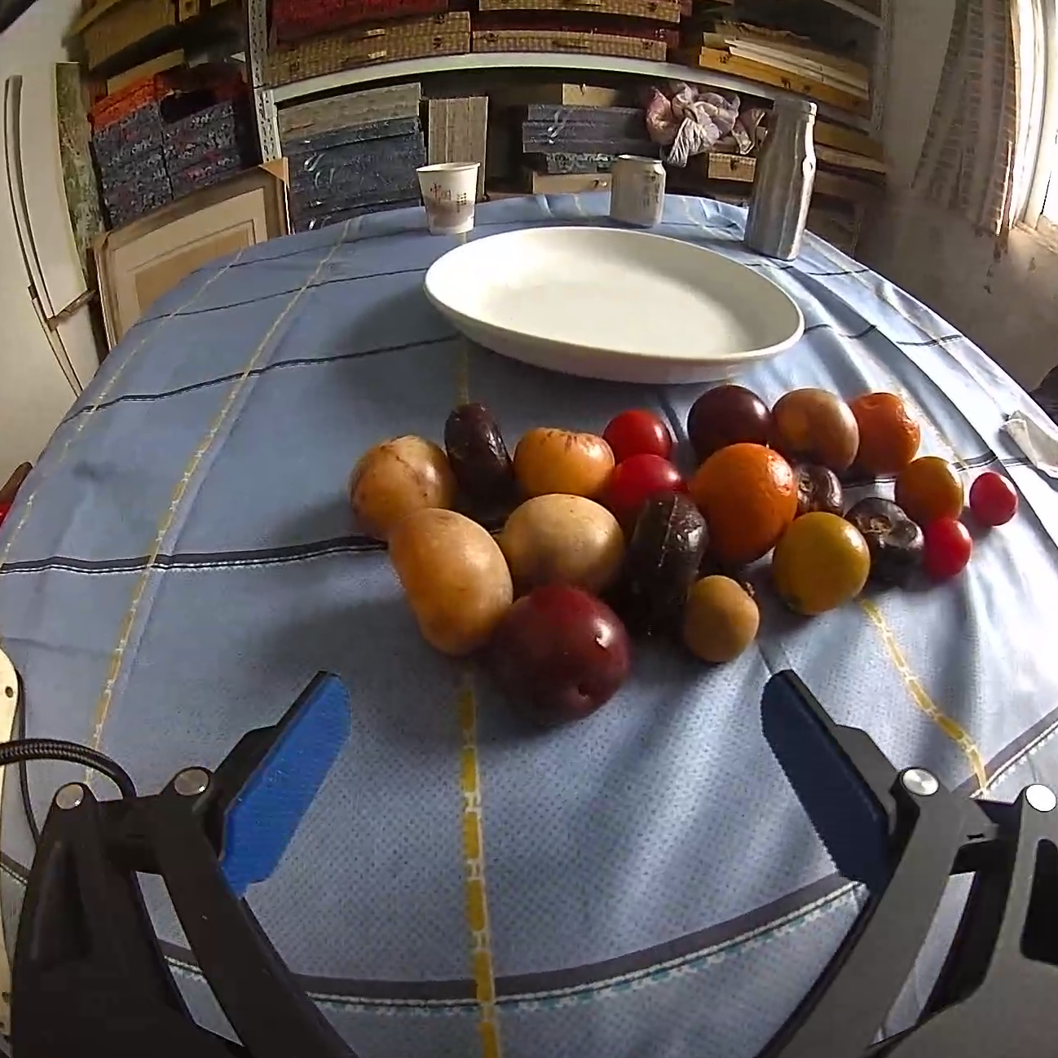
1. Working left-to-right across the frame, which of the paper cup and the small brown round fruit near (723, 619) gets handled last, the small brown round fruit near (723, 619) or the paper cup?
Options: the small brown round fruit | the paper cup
the small brown round fruit
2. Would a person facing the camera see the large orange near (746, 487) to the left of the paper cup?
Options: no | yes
yes
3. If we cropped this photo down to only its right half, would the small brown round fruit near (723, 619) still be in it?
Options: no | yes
yes
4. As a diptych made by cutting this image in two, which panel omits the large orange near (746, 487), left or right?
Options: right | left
left
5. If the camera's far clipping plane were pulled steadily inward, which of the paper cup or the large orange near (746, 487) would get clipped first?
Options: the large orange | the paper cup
the paper cup
